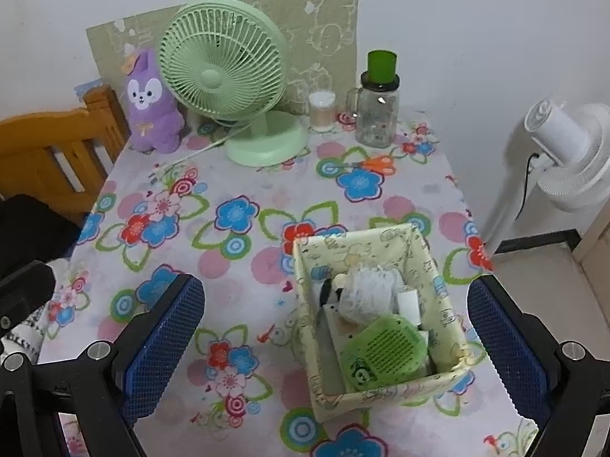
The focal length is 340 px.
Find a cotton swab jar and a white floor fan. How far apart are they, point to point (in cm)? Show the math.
Cotton swab jar: at (323, 110), depth ≈ 68.5 cm
White floor fan: at (583, 159), depth ≈ 64.4 cm
Offset across the image ≈ 60.9 cm
Depth offset = 68.5 - 64.4 = 4.1 cm
Straight-line distance = sqrt(offset across the image^2 + depth offset^2) = sqrt(60.9^2 + 4.1^2) = 61.0 cm
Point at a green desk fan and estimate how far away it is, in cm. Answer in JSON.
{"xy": [227, 70], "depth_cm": 45.6}
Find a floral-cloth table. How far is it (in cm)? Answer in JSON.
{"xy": [238, 248], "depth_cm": 50.8}
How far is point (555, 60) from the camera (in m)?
0.704
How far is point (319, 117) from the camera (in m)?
0.700
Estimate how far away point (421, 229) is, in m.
0.529
